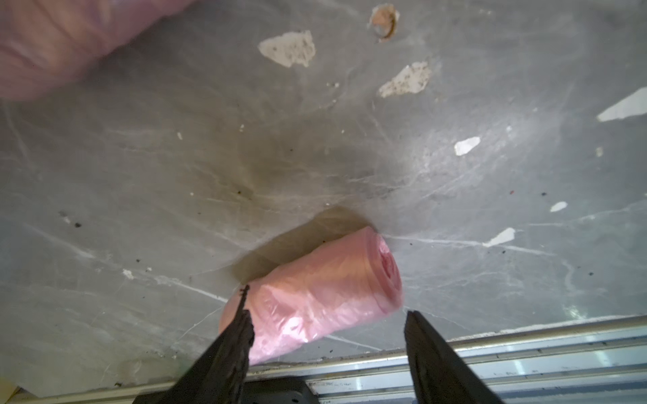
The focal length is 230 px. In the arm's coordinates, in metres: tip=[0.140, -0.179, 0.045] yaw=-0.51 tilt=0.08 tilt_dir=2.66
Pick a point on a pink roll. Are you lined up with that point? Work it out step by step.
Pink roll: at (300, 317)
Where the gripper would land: (327, 303)
Offset right in the image ≈ -0.014 m
Offset up in the image ≈ -0.011 m
Image right, in the arm's axes = (cos(yaw), sin(yaw)) = (cos(-0.51), sin(-0.51)) = (0.873, -0.488)
Image up, in the arm's axes = (-sin(yaw), cos(yaw)) = (0.488, 0.873)
Move = offset right × image right + offset up × image up = -0.014 × (0.873, -0.488) + (-0.011) × (0.488, 0.873) = (-0.018, -0.003) m
Target = tip + move = (0.140, -0.179) + (-0.018, -0.003) = (0.122, -0.182) m
Length of the move = √((-0.018)² + (-0.003)²) = 0.018 m
Lined up (within 0.02 m)? 0.018 < 0.02, so yes
